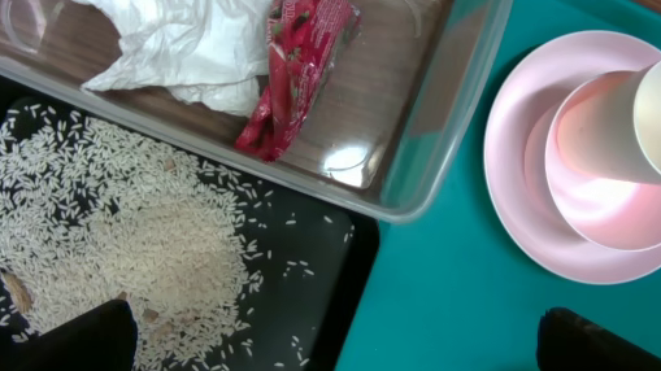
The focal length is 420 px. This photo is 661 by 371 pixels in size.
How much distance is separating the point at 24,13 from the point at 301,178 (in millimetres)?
231

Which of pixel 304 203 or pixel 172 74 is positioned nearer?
pixel 172 74

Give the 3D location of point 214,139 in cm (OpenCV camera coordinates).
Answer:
(-8.0, -3.2, 29.5)

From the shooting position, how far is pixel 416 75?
31.2 centimetres

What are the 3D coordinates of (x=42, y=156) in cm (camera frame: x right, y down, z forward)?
(-19.3, -2.0, 28.3)

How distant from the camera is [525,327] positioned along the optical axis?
0.32 m

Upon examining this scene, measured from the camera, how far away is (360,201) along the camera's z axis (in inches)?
8.64

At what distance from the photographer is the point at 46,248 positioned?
11.16 inches

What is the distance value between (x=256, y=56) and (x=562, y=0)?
9.73 inches

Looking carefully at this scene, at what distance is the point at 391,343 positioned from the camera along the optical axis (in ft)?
1.01

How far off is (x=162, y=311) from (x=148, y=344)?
2.4 cm

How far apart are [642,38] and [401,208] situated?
28.0 centimetres

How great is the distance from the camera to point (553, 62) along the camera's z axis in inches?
12.34

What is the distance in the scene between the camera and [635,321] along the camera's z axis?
0.33 m

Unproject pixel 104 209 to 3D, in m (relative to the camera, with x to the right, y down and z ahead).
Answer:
(-0.152, 0.016, 0.287)

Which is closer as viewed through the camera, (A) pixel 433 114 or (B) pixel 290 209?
(A) pixel 433 114

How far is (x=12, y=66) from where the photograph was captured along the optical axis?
0.677 ft

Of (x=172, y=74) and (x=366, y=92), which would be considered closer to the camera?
(x=172, y=74)

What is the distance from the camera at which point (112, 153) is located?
0.942ft

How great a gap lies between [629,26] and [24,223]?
0.47 metres

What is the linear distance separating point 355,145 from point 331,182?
3.1 centimetres
